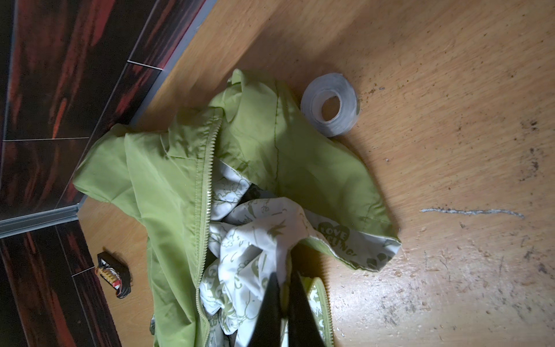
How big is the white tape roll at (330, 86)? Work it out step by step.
True size: about 5.6 cm
Edge pixels: (312, 81), (351, 128)
Apparent size = sqrt((351 - 312)^2 + (128 - 81)^2) = 61 px
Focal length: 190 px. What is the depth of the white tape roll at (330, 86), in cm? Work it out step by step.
Distance = focal length * true size / apparent size = 190 * 5.6 / 61 = 17.4 cm
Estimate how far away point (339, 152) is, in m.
0.19
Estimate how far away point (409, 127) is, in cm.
17.7
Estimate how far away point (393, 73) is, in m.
0.18
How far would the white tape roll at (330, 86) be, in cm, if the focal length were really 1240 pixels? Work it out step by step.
Distance = focal length * true size / apparent size = 1240 * 5.6 / 61 = 113.8 cm
